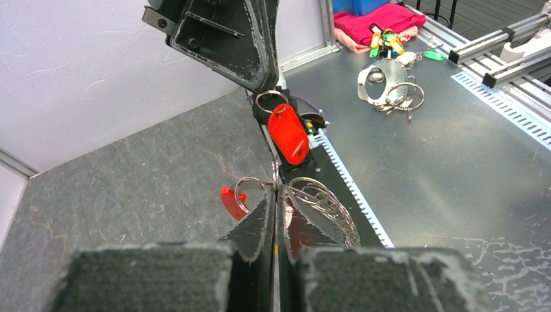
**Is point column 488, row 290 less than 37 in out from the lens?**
Yes

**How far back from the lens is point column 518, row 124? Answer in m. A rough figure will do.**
It's about 0.55 m away.

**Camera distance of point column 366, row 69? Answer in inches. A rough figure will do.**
Point column 366, row 69 sits about 29 in away.

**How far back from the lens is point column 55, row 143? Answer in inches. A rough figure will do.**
Approximately 33 in.

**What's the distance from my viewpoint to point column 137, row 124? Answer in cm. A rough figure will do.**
Roughly 87 cm from the viewpoint.

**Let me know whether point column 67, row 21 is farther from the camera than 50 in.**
No

